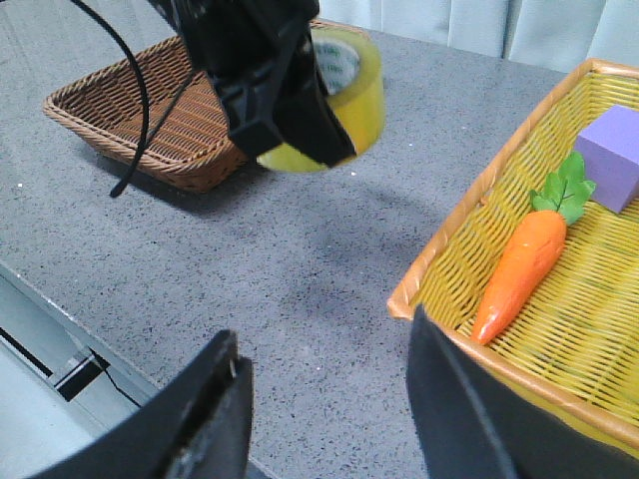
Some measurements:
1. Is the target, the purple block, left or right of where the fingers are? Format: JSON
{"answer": "right"}
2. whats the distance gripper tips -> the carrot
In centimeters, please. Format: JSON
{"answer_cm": 29.9}
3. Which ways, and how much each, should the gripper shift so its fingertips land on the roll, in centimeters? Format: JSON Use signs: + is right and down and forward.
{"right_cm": 0.7, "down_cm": -3.9, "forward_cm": 23.3}
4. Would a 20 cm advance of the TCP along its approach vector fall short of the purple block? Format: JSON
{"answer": true}
